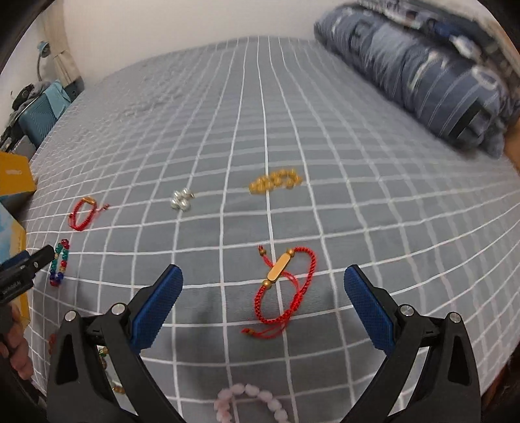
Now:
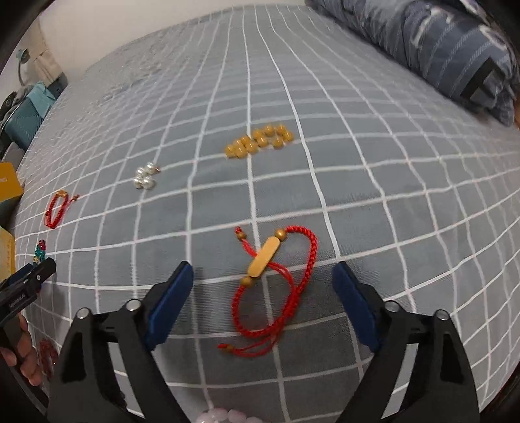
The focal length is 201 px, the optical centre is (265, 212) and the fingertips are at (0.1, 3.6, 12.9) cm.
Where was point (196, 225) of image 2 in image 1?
[227, 242]
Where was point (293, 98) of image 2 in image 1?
[302, 144]
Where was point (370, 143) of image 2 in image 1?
[360, 186]
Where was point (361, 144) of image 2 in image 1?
[353, 187]
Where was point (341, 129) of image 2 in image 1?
[338, 175]
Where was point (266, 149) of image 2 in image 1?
[280, 188]
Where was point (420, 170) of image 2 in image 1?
[399, 208]
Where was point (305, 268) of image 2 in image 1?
[307, 276]
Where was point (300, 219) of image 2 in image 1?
[304, 242]
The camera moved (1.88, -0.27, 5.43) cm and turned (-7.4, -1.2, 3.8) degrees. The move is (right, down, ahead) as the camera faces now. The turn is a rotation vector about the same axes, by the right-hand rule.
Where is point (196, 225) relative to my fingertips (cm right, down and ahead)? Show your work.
Match in image 1: (227, 242)
Lens distortion: small
With the camera's turn undone = (227, 242) rotated by (7.4, 1.2, -3.8) degrees = (233, 218)
Parallax in x = 233 - 196 = 37 px
Pixels from centre = 233 - 265 = -32 px
Depth = (focal length * move right - pixels from centre * move ahead) / parallax = (201 * 1.88 - (-32) * 5.43) / 37 = (377.88 - (-173.76)) / 37 = 551.64 / 37 = 14.9 cm
Right of the camera ≈ -5.4 cm
Down from the camera ≈ 1.0 cm
From the fingertips = (right, down, depth) - fingertips = (-5.4, 1.0, 14.9) - (0.1, 3.6, 12.9) = (-5.5, -2.6, 2.0) cm
Between the fingers? no
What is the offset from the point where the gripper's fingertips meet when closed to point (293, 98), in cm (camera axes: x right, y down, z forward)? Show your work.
Match in image 1: (302, 144)
Lens distortion: too large to triangulate
Depth by eye ≈ 21.1 cm
Right of the camera ≈ 3.3 cm
Down from the camera ≈ -13.5 cm
From the fingertips = (right, down, depth) - fingertips = (3.3, -13.5, 21.1) - (0.1, 3.6, 12.9) = (3.2, -17.1, 8.2) cm
Between the fingers? no
